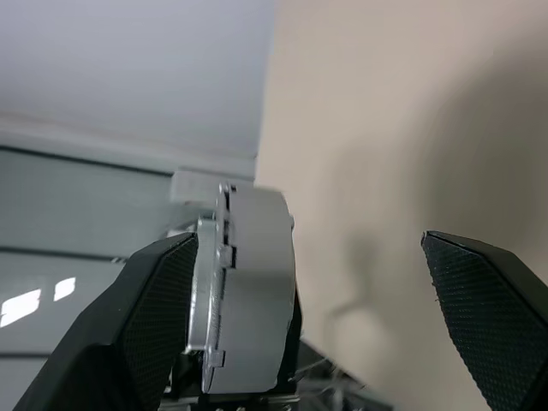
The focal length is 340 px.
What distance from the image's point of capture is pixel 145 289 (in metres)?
0.065

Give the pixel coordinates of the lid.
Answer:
(205, 290)

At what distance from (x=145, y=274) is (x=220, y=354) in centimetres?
5.3

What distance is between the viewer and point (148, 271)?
0.069 m

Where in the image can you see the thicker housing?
(257, 290)

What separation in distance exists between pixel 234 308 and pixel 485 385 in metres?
0.066

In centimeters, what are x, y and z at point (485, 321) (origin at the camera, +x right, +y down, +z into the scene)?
(4.7, 2.5, 7.4)

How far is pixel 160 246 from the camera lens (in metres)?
0.083

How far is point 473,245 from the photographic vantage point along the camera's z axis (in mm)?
82

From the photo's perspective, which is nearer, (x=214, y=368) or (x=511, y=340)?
(x=511, y=340)

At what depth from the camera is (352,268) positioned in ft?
0.949

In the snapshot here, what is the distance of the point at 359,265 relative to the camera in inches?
11.02

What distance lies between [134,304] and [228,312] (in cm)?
4.5

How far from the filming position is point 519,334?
0.064 meters

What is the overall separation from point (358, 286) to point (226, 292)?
0.201m

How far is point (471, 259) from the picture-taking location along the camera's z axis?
0.078 metres

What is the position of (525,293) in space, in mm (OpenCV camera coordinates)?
(49, 17, 65)

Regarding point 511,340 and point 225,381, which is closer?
point 511,340
